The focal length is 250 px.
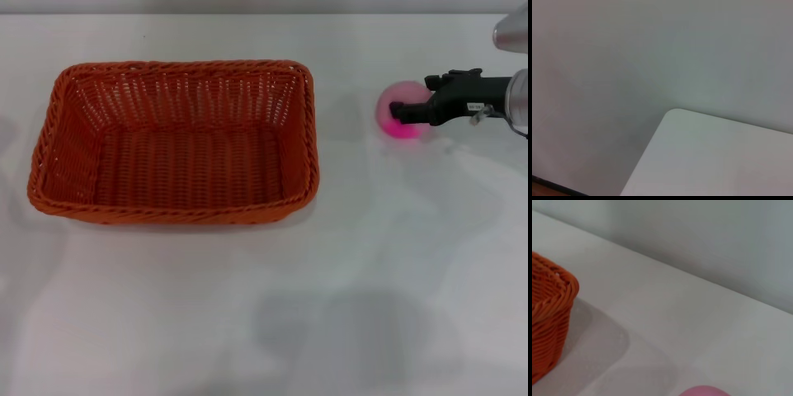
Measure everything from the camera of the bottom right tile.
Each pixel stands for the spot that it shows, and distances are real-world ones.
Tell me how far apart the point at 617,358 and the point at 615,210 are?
29.0 cm

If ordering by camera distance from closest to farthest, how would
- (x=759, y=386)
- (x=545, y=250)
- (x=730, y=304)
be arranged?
(x=759, y=386), (x=730, y=304), (x=545, y=250)

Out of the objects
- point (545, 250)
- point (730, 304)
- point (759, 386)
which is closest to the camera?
point (759, 386)

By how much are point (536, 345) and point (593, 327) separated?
9.8 cm

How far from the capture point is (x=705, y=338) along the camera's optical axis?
283 mm

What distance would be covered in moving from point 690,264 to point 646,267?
0.072 m

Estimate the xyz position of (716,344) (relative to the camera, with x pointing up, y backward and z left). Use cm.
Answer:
(-5.1, -27.7, -5.8)

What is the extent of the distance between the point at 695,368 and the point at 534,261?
0.196 meters

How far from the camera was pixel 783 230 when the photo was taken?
29.2 centimetres

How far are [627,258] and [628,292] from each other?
0.098m

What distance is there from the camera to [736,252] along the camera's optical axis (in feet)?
1.121

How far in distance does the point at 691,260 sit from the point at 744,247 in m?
0.091

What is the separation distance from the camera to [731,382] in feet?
0.789

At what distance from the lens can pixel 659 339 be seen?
0.283 metres

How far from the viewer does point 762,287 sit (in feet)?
1.137

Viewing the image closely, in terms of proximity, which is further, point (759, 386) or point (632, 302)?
point (632, 302)

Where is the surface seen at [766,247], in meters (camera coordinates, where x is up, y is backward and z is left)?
(0.065, -0.313, -0.127)

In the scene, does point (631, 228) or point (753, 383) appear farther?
point (631, 228)

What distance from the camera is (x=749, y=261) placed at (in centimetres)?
33.8

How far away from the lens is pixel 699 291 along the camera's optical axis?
1.148ft

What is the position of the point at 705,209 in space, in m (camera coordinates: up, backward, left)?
(0.120, -0.338, -0.054)

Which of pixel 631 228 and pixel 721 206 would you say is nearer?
pixel 721 206

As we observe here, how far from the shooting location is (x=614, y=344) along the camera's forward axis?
0.278 metres
